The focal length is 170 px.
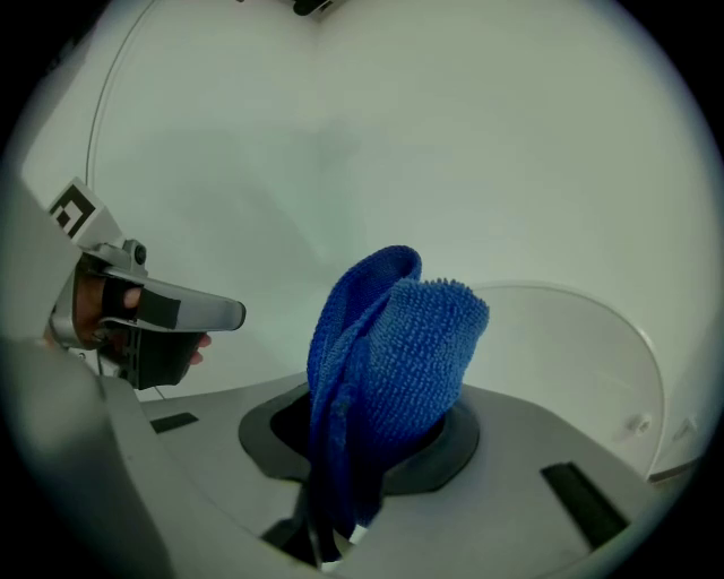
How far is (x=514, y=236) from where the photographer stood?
0.283 meters

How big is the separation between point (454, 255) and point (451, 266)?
0.090 feet

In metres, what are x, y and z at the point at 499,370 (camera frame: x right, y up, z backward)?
(0.338, -0.208, -0.333)

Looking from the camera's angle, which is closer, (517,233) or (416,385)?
(416,385)

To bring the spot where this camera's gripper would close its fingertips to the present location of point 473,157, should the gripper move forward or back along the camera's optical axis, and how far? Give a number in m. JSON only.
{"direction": "forward", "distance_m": 0.189}

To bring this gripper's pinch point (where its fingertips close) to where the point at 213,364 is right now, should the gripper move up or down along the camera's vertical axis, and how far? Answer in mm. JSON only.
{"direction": "down", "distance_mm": 161}

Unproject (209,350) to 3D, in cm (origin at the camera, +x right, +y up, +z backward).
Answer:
(-40.8, -16.9, -35.0)

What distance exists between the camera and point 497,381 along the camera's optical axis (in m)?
0.335

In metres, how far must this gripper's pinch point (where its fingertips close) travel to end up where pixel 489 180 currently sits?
0.441

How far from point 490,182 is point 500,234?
118 mm

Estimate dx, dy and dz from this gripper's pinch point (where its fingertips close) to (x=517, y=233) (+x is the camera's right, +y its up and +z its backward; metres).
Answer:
(0.330, 0.164, -0.170)

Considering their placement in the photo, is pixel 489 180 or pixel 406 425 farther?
pixel 489 180

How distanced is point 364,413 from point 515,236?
0.420 meters

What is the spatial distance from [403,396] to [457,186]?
1.456 feet

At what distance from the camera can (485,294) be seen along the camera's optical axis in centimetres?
34.3

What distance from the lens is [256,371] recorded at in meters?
0.453

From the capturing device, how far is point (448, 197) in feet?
1.159

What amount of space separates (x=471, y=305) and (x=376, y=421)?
0.164ft

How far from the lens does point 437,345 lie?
1.92 inches

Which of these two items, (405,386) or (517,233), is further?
(517,233)

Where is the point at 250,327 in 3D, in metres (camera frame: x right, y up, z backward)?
(-0.331, -0.121, -0.445)

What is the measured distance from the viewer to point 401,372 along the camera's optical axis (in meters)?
0.049

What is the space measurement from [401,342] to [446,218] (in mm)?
408

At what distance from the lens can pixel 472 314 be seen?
0.050m

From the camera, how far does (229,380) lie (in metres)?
0.384
